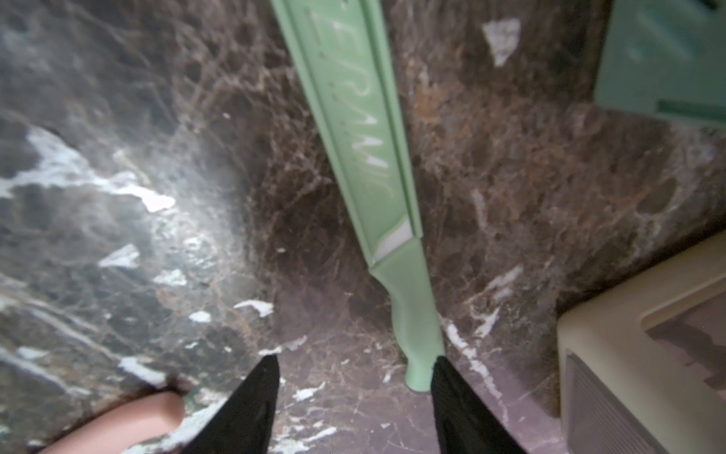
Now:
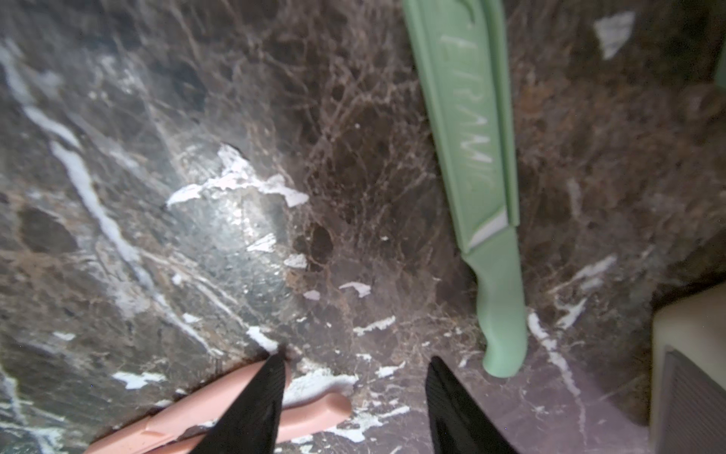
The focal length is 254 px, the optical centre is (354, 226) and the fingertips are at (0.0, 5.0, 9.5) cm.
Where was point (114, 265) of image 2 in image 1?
out of view
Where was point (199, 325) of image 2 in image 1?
[46, 361]
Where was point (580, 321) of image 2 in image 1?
[496, 329]
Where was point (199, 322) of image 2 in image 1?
[44, 357]
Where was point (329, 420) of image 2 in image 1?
out of view
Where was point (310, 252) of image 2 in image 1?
[189, 267]
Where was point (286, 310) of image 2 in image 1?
[169, 336]
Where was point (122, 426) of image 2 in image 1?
out of view
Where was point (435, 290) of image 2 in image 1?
[348, 306]
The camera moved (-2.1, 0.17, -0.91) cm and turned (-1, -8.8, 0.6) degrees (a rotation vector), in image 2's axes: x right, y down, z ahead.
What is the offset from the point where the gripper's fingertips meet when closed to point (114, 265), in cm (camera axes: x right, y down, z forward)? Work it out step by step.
Match in image 1: out of view, so can't triangulate
Depth by eye: about 8.7 cm
Right of the camera = (x - centre x) * depth / focal length = (114 - 354) * 8.7 / 254 = -8.2 cm
Down from the camera = (y - centre y) * depth / focal length = (265 - 226) * 8.7 / 254 = 1.3 cm
From the fingertips = (right, down, depth) - fingertips = (-8.2, 1.3, 8.7) - (0.0, 5.0, 9.5) = (-8.2, -3.7, -0.8) cm
Is that point where the fingertips would close? no
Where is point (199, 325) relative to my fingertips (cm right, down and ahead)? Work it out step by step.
Match in image 1: (46, 361)
Lens distortion: small
With the camera's turn undone = (46, 361) rotated by (1, 8.8, -0.6) degrees = (131, 339)
Shift in x = 131 - 199 = -68 px
Pixels from centre = 131 - 354 = -223 px
Depth = (focal length * move right - pixels from centre * move ahead) / shift = (254 * (-2.1) - (-223) * (-0.91)) / (-68) = (-533.4 - 202.93) / (-68) = -736.33 / (-68) = 10.8 cm
Right of the camera: about -6.6 cm
Down from the camera: about 4.0 cm
From the fingertips = (right, down, depth) - fingertips = (-6.6, 4.0, 10.8) - (0.0, 5.0, 9.5) = (-6.6, -1.0, 1.3) cm
Is that point where the fingertips would close? no
